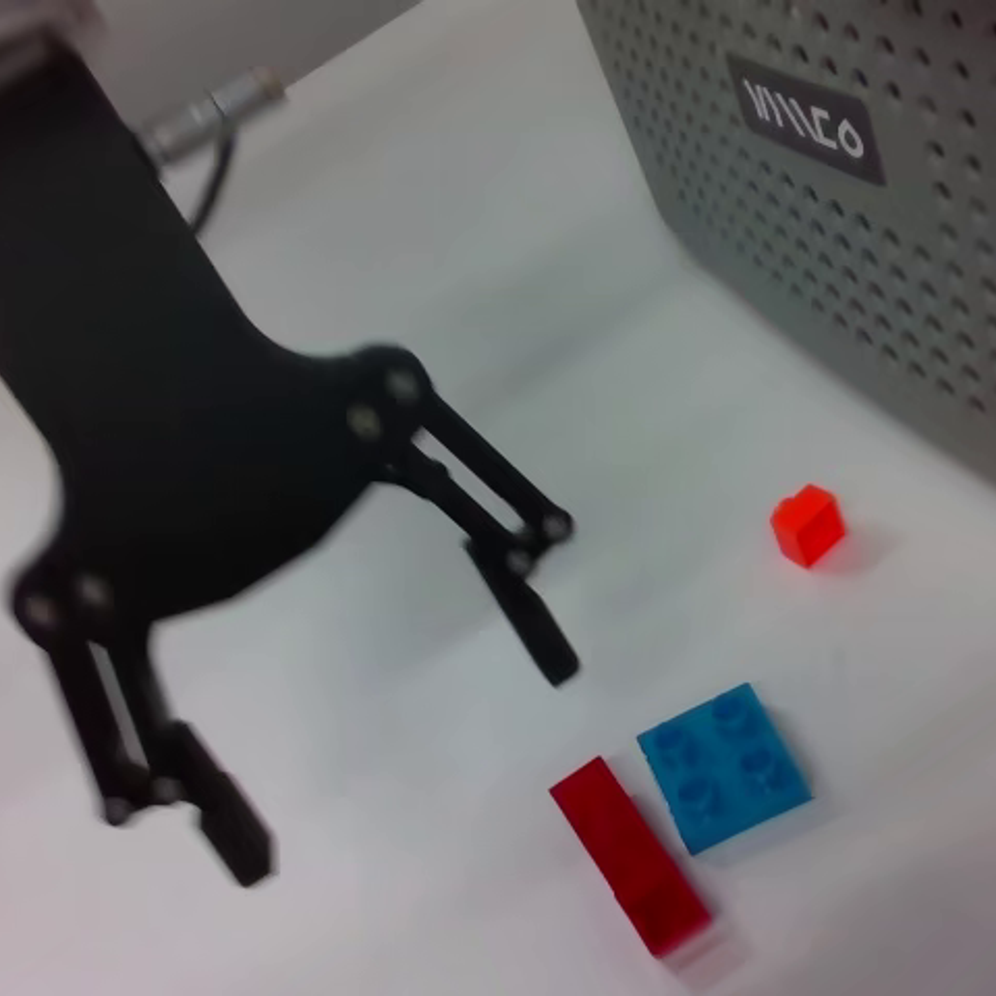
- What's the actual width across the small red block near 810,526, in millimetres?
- 19 millimetres
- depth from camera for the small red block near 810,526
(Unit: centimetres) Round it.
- Approximately 33 centimetres.
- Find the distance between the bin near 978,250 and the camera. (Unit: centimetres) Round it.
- About 26 centimetres.
